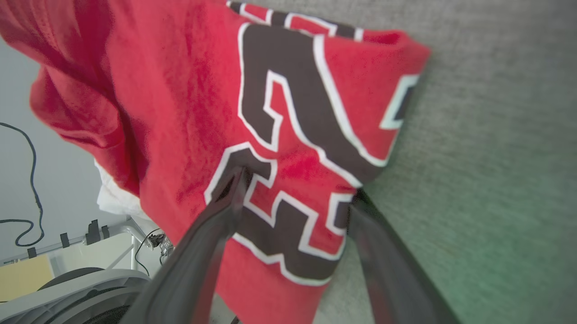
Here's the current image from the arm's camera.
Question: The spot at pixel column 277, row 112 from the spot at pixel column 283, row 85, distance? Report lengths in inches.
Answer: approximately 0.4 inches

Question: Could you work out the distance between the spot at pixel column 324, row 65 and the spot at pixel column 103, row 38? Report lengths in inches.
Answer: approximately 6.1 inches

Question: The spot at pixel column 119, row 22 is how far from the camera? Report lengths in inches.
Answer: approximately 5.1 inches

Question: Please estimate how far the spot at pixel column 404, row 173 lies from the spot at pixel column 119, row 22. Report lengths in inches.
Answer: approximately 6.9 inches

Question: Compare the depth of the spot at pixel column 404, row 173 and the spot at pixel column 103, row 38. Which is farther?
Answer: the spot at pixel column 103, row 38

